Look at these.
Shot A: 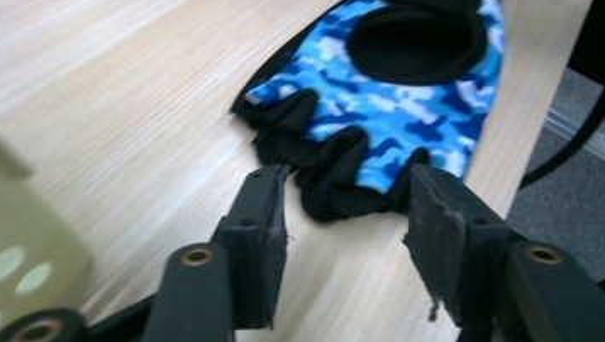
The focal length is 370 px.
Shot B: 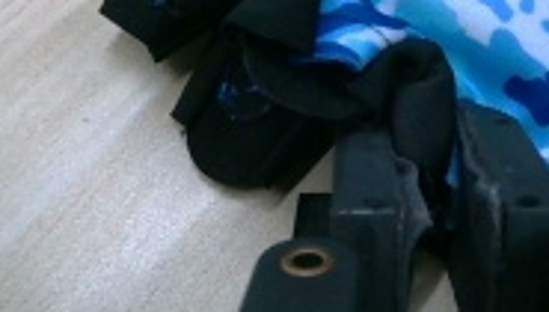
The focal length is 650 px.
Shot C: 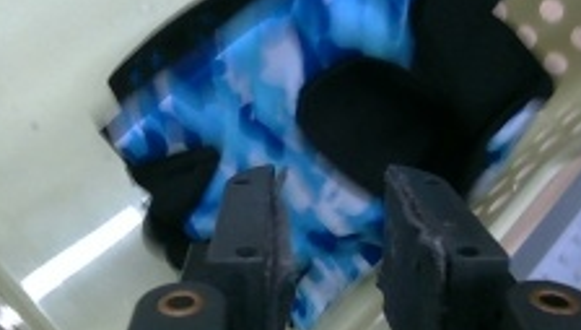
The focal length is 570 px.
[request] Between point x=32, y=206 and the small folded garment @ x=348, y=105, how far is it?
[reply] 4 in
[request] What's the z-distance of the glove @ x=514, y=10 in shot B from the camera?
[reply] 4 in
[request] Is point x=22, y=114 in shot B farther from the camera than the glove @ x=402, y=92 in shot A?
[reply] nope
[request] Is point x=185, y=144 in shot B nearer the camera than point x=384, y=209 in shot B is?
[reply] nope
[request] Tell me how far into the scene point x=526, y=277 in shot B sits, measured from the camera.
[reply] 3 in
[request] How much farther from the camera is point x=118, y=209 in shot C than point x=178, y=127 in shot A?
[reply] 1 in
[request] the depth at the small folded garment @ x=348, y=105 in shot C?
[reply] 6 in
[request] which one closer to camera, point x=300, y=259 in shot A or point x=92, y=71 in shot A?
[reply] point x=300, y=259 in shot A
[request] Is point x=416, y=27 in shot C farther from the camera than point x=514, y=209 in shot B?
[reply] yep
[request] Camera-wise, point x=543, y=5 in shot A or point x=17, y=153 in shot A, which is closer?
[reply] point x=17, y=153 in shot A
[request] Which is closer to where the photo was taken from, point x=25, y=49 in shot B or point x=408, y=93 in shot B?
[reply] point x=408, y=93 in shot B
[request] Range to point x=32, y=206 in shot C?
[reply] 7 in
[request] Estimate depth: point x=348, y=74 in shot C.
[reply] 6 in
